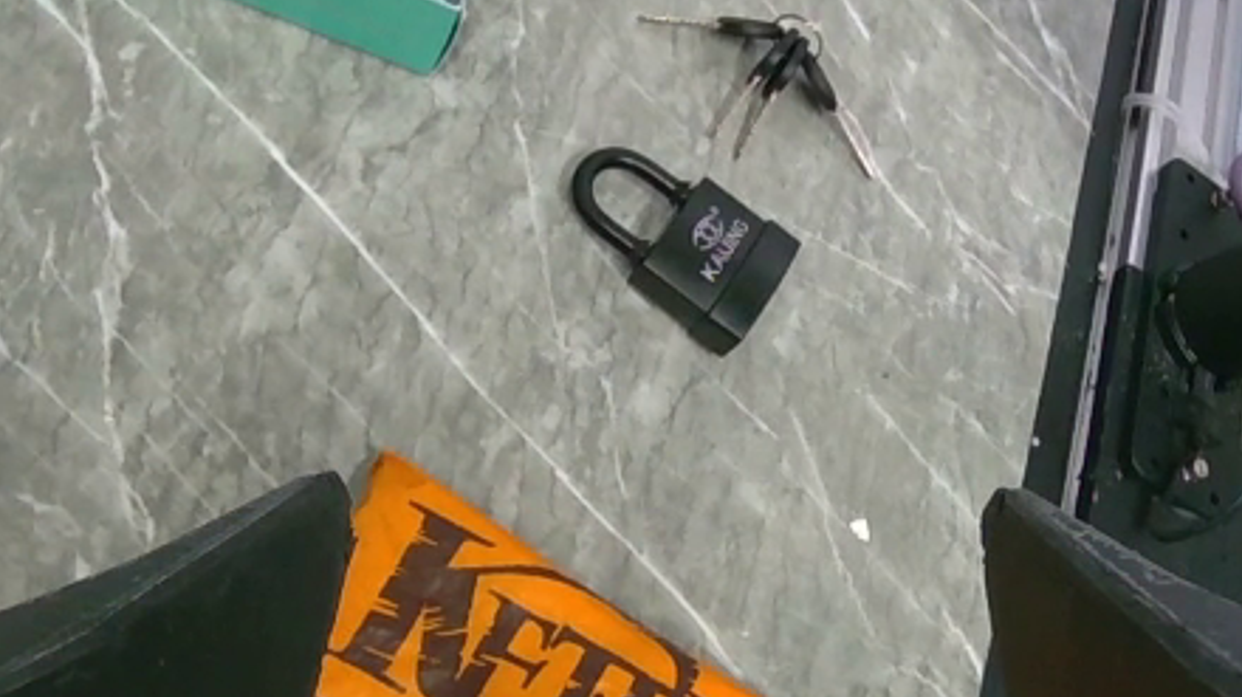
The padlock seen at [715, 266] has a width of 51 millimetres.
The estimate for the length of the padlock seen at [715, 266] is 86 millimetres.
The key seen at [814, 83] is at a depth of 490 millimetres.
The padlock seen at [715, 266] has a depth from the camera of 417 millimetres.
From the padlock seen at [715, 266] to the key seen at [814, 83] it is 124 millimetres.
